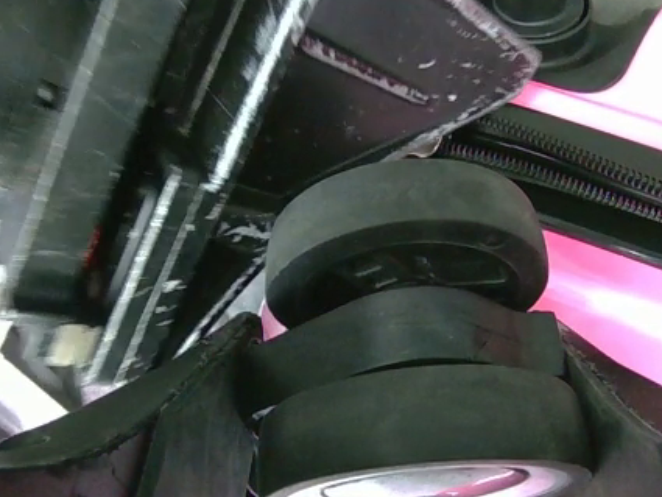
**Question:** Camera distance of the corner wheel at [402, 251]? (in meters) Roughly is fine. Reply in plain English.
**Answer:** The depth of the corner wheel at [402, 251] is 0.12 m.

**Question:** Estimate the distance that separates the corner wheel at [402, 251] and the point at [505, 312]. (in meters) Roughly is fine. Reply in plain English.
**Answer:** The estimated distance from the point at [505, 312] to the corner wheel at [402, 251] is 0.02 m.

**Question:** how far is the point at [318, 270] from the point at [318, 433] in real life
(in meters) Roughly is fine. Reply in plain English.
**Answer:** The actual distance between the point at [318, 433] and the point at [318, 270] is close to 0.03 m.

**Question:** How far apart, point to point, are the point at [243, 240] and the point at [243, 136]? (in meters) Roughly is fine. Reply in plain English.
**Answer:** Between the point at [243, 240] and the point at [243, 136], the distance is 0.03 m.

**Question:** Along the viewing direction, how far away is the point at [243, 240]? (in meters) Roughly is fine. Reply in plain English.
**Answer:** The point at [243, 240] has a depth from the camera of 0.15 m.

**Question:** Distance of the point at [306, 289] from the lens? (in meters) Roughly is fine. Reply in plain English.
**Answer:** In camera coordinates, the point at [306, 289] has a depth of 0.13 m.

**Question:** Could you estimate how far the point at [318, 270] is from the camera? (in meters) Roughly is fine. Reply in plain English.
**Answer:** Relative to the camera, the point at [318, 270] sits at a depth of 0.12 m.

